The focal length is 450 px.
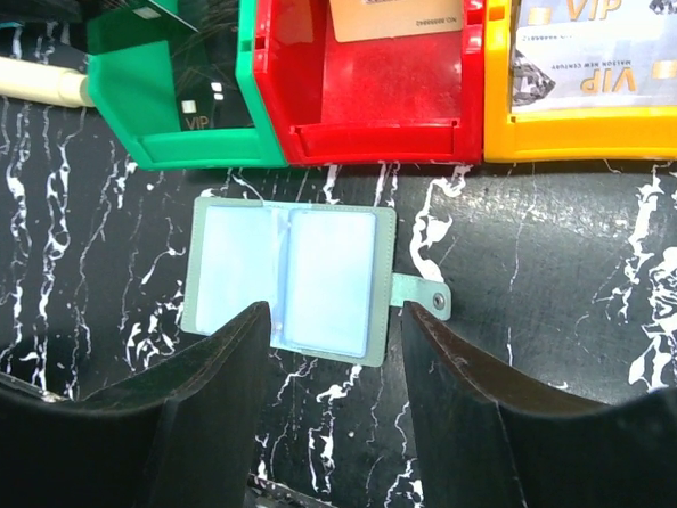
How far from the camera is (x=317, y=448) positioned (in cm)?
31.1

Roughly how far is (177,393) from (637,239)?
0.265 metres

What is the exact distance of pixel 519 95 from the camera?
0.863 ft

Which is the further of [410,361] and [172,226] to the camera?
[172,226]

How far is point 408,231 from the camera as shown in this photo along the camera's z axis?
0.965 ft

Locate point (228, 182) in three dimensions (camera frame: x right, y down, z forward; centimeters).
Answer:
(-8.4, -5.4, 34.0)

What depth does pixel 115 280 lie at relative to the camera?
14.73 inches

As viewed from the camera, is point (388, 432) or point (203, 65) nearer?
point (388, 432)

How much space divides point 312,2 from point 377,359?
0.768ft

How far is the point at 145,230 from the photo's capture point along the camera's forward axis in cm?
36.5

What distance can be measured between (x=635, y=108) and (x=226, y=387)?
230mm

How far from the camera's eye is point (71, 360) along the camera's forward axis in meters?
0.389

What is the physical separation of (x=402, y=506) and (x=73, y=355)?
301 mm

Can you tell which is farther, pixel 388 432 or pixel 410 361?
pixel 388 432

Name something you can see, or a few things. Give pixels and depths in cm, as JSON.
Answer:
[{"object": "card holder", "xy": [287, 276], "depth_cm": 31.1}]

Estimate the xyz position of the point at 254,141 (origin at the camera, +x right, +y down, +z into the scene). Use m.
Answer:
(-0.053, -0.071, 0.285)

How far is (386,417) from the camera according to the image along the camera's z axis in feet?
0.969

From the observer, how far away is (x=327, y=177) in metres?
0.314
